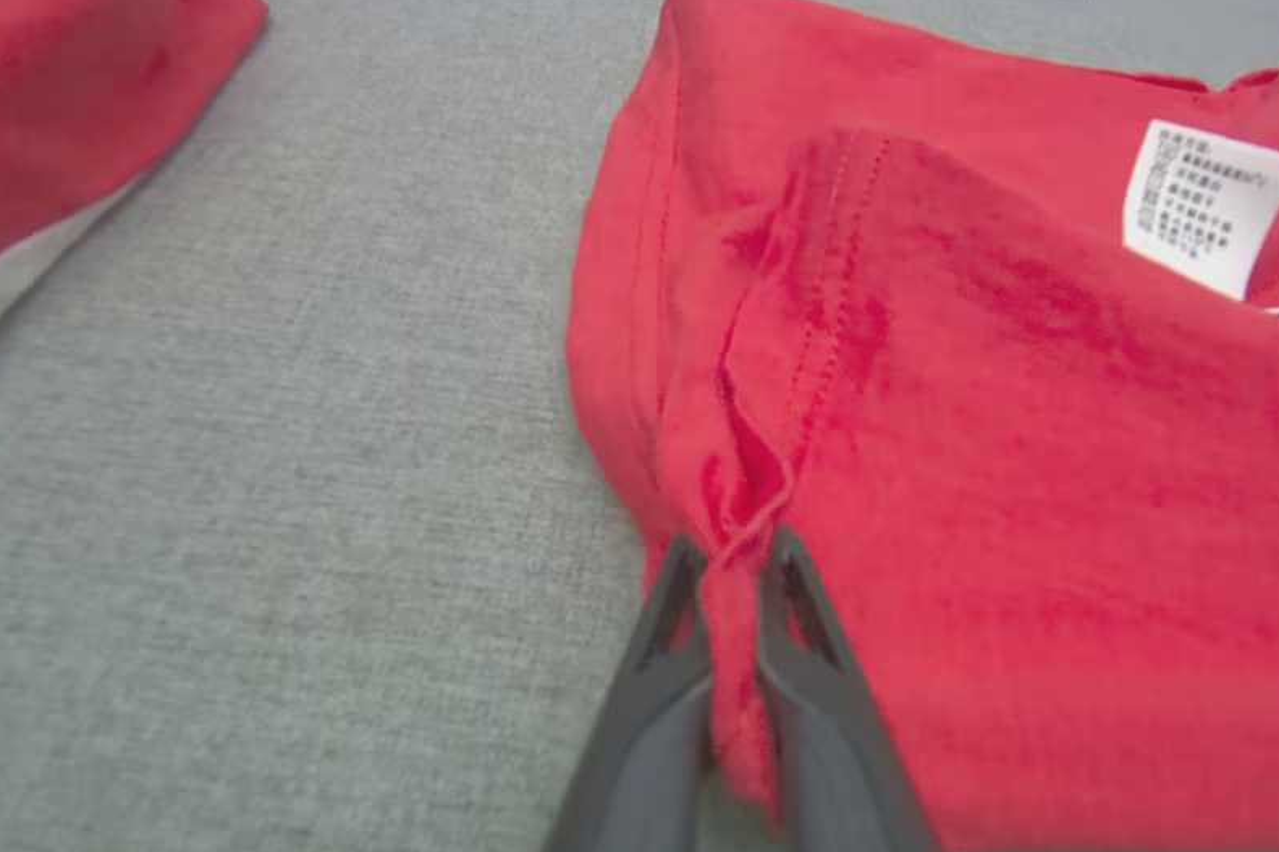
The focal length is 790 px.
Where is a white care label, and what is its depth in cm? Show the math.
Position in the image: (1208, 186)
Edge pixels: (1133, 169), (1268, 229)
Span in pixels = √((1268 - 1133)² + (229 - 169)²) = 148 px
True span ≈ 2.6 cm
Depth = focal length · true span / span in pixels = 790 · 2.6 / 148 = 13.9 cm
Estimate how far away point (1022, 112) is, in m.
0.203
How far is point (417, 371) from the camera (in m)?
0.139
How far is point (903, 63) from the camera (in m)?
0.203
